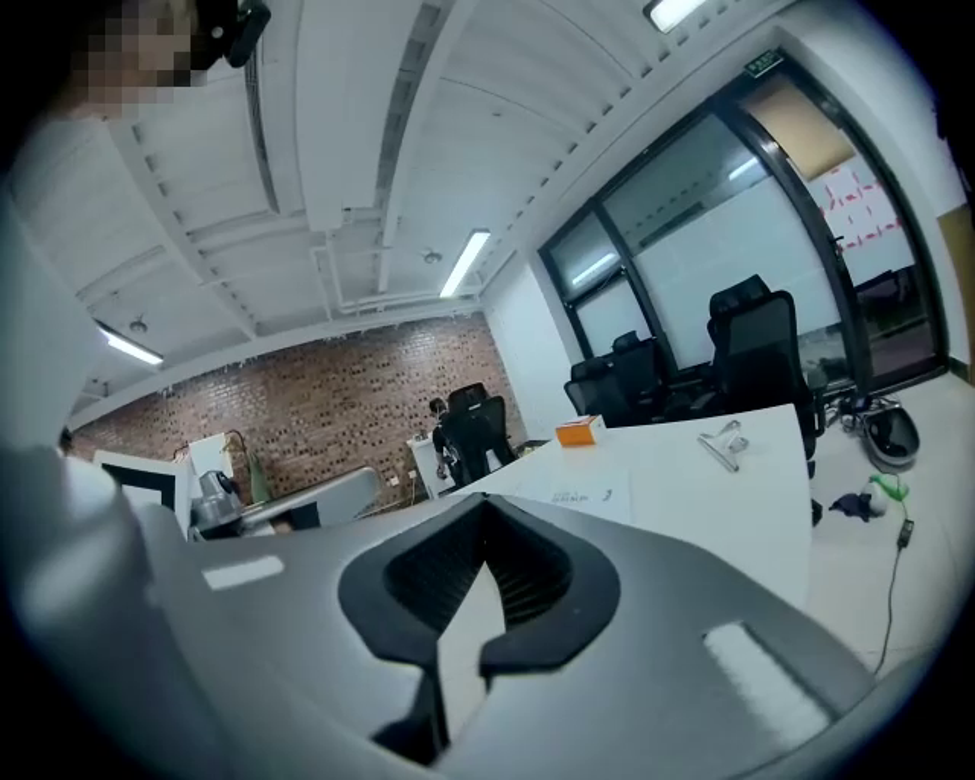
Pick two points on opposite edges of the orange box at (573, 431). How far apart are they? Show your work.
Actual size ≈ 16.3 cm
Edges: (556, 431), (604, 431)
Apparent size = 604 - 556 = 48 px
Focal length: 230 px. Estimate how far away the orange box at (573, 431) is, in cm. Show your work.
Distance from the camera = focal length * actual size / apparent size = 230 * 16.3 / 48 = 78.1 cm
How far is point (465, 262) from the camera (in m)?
2.319
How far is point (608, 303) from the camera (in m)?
2.290
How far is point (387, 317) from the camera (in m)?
3.006
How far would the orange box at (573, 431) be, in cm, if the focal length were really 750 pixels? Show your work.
Distance from the camera = focal length * actual size / apparent size = 750 * 16.3 / 48 = 254.7 cm
